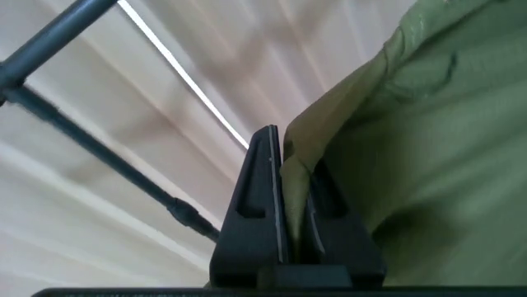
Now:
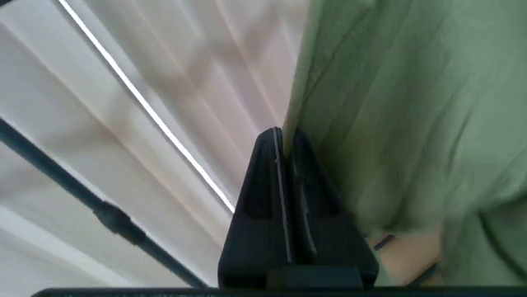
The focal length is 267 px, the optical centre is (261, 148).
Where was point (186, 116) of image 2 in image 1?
[239, 102]
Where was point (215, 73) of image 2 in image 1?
[268, 57]
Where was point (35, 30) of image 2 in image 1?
[99, 31]
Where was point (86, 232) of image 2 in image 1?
[153, 209]
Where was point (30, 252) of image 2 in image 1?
[111, 225]
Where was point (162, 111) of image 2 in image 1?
[217, 100]
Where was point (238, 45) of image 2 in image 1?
[292, 25]
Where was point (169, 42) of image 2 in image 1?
[221, 29]
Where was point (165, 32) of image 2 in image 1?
[216, 19]
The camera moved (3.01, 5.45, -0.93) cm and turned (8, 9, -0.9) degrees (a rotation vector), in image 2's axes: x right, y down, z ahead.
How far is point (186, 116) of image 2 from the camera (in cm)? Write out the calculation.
Same point in image 1: (239, 102)
Lens distortion: small
With the camera's turn undone = (239, 102) rotated by (-8, -9, 0.9) degrees = (197, 138)
Shift in y = 138 - 116 = 22 px
Pixels from centre = 138 - 148 = -10 px
Depth = (focal length × move down - pixels from centre × move ahead) / shift = (267 × 5.45 - (-10) × (-0.93)) / 22 = (1455.15 - 9.3) / 22 = 1445.85 / 22 = 65.7 cm
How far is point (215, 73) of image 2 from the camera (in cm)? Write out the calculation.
Same point in image 1: (268, 57)
Lens distortion: small
With the camera's turn undone = (268, 57) rotated by (-8, -9, 0.9) degrees = (227, 96)
Shift in y = 96 - 73 = 23 px
Pixels from centre = 96 - 148 = -52 px
Depth = (focal length × move down - pixels from centre × move ahead) / shift = (267 × 5.45 - (-52) × (-0.93)) / 23 = (1455.15 - 48.36) / 23 = 1406.79 / 23 = 61.2 cm
